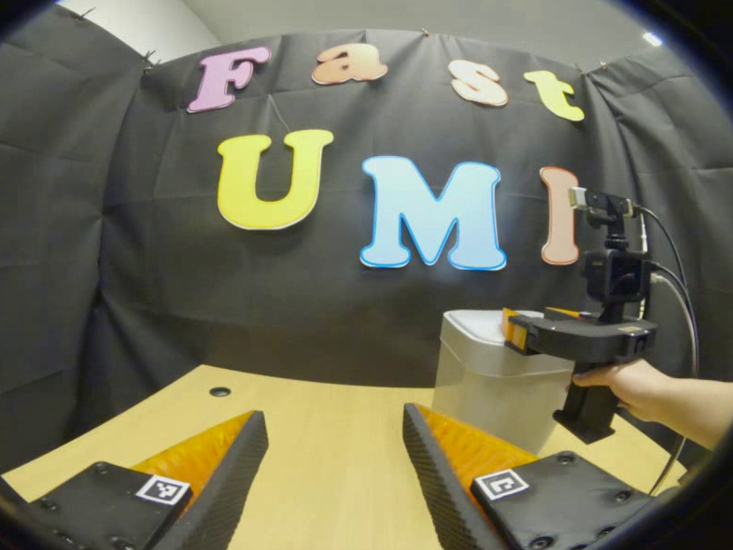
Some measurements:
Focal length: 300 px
The distance from the camera to the table located at 331,497 is 341 mm.
Pixel 485,180 lies at roughly 741 mm from the camera.
Pixel 561,143 sits deeper in the scene than pixel 329,427, by 151 mm.
The distance between the lens and pixel 406,318 is 788 mm.
The actual distance between pixel 276,151 and pixel 232,368 is close to 742 mm.
The camera sees pixel 276,151 at a depth of 756 mm.
Relative to the camera, pixel 533,138 sits at a depth of 716 mm.
Going straight from pixel 561,143 to the table located at 331,497 covers 1163 mm.
